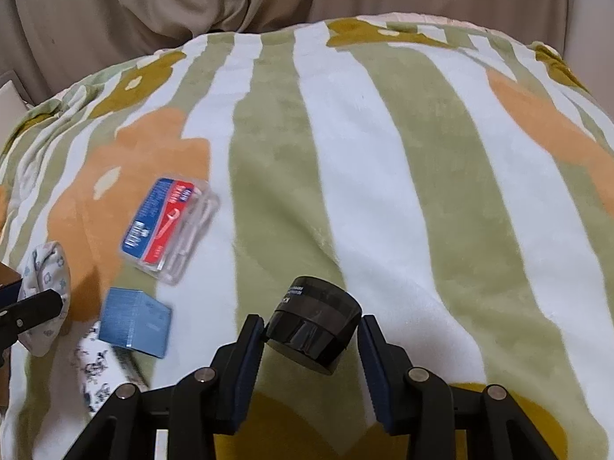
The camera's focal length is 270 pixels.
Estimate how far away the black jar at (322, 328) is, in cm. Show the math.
Real size: about 3.3 cm
Edge pixels: (279, 303), (348, 343)
Size in the image = sqrt((348 - 279)^2 + (343 - 303)^2) = 80 px
Depth = focal length * real size / size in the image = 270 * 3.3 / 80 = 11.1 cm
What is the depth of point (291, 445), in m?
0.12
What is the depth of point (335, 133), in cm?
19.8
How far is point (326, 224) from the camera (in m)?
0.18
